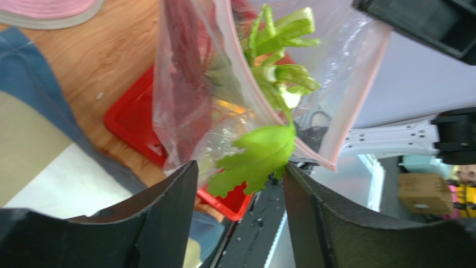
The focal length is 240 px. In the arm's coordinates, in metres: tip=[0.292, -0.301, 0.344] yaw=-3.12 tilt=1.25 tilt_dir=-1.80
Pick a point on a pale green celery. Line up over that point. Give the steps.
Pale green celery: at (291, 73)
Where the gripper would land: (240, 167)
Offset right in the image ≈ 0.014 m
Offset up in the image ≈ 0.056 m
Image right, in the arm's axes = (cos(yaw), sin(yaw)) = (cos(-3.12), sin(-3.12)) = (-1.000, -0.022)
Image up, in the arm's axes = (-sin(yaw), cos(yaw)) = (0.022, -1.000)
Move = offset right × image right + offset up × image up = 0.014 × (-1.000, -0.022) + 0.056 × (0.022, -1.000) = (-0.013, -0.056) m
Goal = tip + move = (0.292, -0.301) + (-0.013, -0.056) = (0.279, -0.357) m
Length of the move = √((-0.013)² + (-0.056)²) = 0.057 m
Already lined up (within 0.02 m)? 0.057 ≥ 0.02, so no
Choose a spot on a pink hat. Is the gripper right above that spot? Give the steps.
Pink hat: at (34, 14)
Where the gripper would land: (240, 167)
Offset right in the image ≈ -0.163 m
Offset up in the image ≈ 0.241 m
Image right, in the arm's axes = (cos(yaw), sin(yaw)) = (cos(-3.12), sin(-3.12)) = (-1.000, -0.022)
Image up, in the arm's axes = (-sin(yaw), cos(yaw)) = (0.022, -1.000)
Move = offset right × image right + offset up × image up = -0.163 × (-1.000, -0.022) + 0.241 × (0.022, -1.000) = (0.168, -0.237) m
Goal = tip + move = (0.292, -0.301) + (0.168, -0.237) = (0.460, -0.538) m
Length of the move = √(0.168² + (-0.237)²) = 0.291 m
Lined up (within 0.02 m)? 0.291 ≥ 0.02, so no
